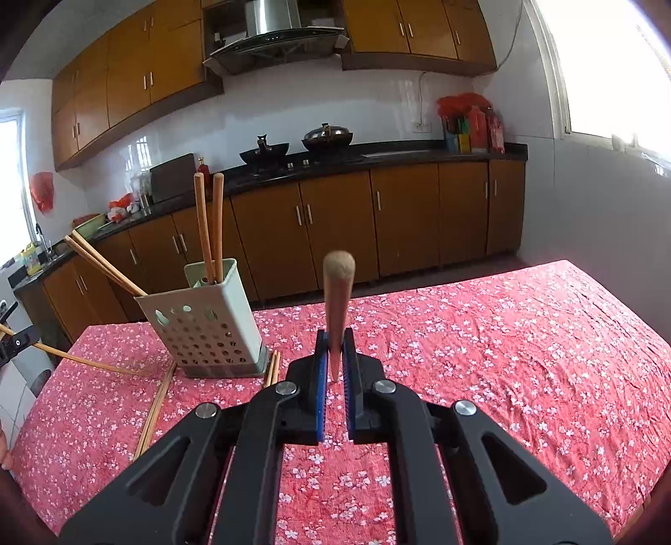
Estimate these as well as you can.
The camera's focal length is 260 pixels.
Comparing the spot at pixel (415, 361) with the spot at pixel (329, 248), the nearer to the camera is the spot at pixel (415, 361).
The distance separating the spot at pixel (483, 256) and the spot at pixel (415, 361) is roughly 167 cm.
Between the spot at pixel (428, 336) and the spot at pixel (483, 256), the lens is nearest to the spot at pixel (428, 336).
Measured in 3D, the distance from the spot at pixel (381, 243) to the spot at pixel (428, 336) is 121 cm.
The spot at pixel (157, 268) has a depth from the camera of 138 cm.
